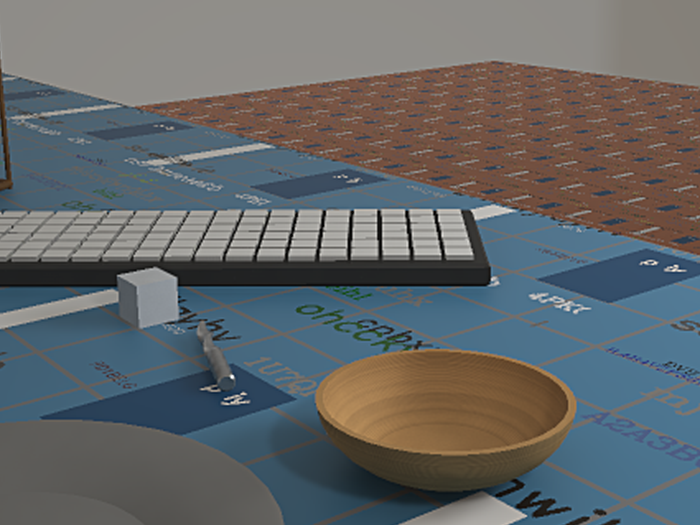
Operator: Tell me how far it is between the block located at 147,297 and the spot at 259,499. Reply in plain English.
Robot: roughly 23.2 centimetres
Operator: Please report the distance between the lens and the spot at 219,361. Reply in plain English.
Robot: That's 55.7 centimetres.
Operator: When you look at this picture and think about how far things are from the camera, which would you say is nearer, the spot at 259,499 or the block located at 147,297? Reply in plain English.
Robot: The closer one is the spot at 259,499.
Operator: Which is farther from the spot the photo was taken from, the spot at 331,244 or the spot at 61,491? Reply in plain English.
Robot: I think the spot at 331,244.
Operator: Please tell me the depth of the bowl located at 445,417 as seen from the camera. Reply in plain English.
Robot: 50.2 centimetres, roughly.
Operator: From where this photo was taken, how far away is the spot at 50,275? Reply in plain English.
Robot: The spot at 50,275 sits about 69.3 centimetres away.
